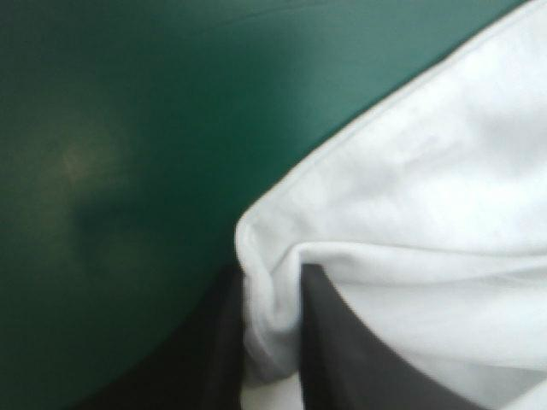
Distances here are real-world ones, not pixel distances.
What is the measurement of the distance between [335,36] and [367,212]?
46 millimetres

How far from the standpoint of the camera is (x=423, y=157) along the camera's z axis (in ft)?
0.358

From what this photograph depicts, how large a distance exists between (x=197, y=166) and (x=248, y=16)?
0.037 m

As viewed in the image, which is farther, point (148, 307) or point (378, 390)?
point (148, 307)

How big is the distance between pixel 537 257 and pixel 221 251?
8.7 centimetres

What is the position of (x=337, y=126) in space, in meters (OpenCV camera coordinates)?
(0.017, -0.014, 0.106)

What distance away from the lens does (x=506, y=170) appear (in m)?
0.111

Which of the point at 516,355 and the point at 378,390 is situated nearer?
the point at 378,390

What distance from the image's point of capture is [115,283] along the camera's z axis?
0.375 feet

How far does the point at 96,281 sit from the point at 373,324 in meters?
0.077

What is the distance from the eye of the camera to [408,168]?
11.0 cm

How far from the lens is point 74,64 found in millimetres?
97

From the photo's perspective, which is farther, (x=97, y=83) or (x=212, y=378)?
(x=97, y=83)

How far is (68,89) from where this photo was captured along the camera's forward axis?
0.099m

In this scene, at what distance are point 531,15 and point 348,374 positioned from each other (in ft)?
0.292

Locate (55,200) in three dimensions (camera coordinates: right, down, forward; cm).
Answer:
(-5.4, 0.4, 10.7)

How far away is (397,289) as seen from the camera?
0.121m

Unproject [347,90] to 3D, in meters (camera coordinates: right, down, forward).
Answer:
(0.018, -0.022, 0.101)

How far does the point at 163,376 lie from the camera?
6.7 centimetres

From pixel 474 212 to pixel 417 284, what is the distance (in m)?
0.025

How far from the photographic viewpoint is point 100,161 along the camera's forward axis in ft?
0.344
